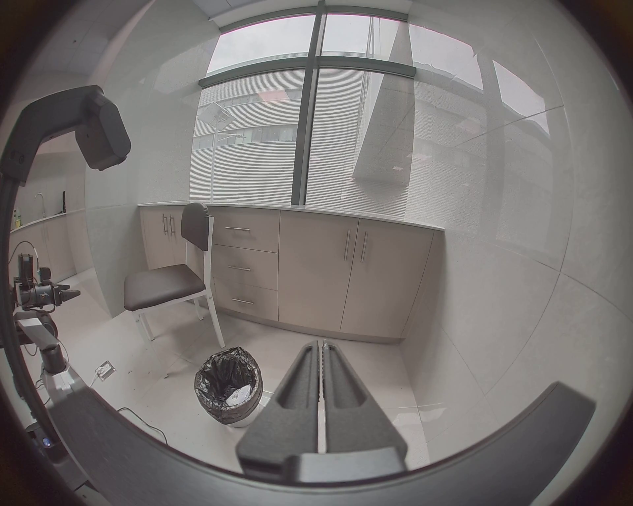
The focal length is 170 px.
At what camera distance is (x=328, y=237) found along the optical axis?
0.807 m

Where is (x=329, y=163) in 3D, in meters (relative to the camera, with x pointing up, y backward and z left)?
(0.669, -1.192, -0.094)

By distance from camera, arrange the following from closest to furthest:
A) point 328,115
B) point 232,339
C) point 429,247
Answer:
1. point 429,247
2. point 232,339
3. point 328,115

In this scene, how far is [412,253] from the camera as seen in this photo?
76.4 centimetres

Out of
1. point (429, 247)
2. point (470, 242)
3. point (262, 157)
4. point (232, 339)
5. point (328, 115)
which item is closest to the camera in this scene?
point (470, 242)

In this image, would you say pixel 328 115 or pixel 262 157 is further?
pixel 262 157

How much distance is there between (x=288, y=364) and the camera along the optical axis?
2.703 feet

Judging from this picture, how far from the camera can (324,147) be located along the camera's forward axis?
115.6 cm

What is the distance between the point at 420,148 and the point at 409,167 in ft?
0.622

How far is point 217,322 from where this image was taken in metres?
0.797

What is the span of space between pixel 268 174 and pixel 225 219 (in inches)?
25.32

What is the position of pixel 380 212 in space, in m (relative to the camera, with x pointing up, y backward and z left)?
(0.311, -1.241, -0.487)

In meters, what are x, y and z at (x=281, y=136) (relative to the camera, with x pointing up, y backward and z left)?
(0.934, -1.191, 0.281)

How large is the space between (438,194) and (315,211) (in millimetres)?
649

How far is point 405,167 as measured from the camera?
3.707 feet

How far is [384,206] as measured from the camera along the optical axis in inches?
48.37

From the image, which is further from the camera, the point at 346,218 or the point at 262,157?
the point at 262,157

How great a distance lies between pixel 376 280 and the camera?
32.65 inches

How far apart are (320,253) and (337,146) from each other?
86.7 centimetres

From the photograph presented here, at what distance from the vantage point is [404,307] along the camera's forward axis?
851 mm

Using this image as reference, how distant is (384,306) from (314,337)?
50.4cm

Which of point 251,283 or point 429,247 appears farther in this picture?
point 251,283

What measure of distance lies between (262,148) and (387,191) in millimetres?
1065
